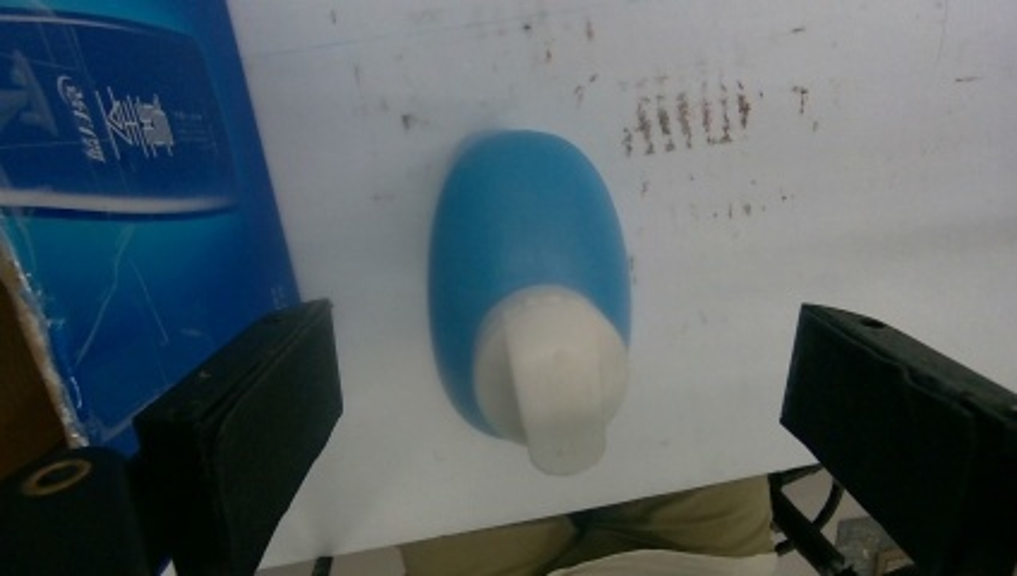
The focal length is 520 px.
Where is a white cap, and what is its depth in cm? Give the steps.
Position in the image: (552, 354)
Edges: (525, 442), (574, 294)
Span in pixels = sqrt((574 - 525)^2 + (442 - 294)^2) = 156 px
Actual span ≈ 3.2 cm
Depth = focal length * actual span / span in pixels = 520 * 3.2 / 156 = 10.7 cm
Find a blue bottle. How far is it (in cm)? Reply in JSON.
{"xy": [528, 296], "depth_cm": 11.2}
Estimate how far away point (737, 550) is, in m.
0.505
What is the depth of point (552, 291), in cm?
11.3
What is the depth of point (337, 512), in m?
0.328
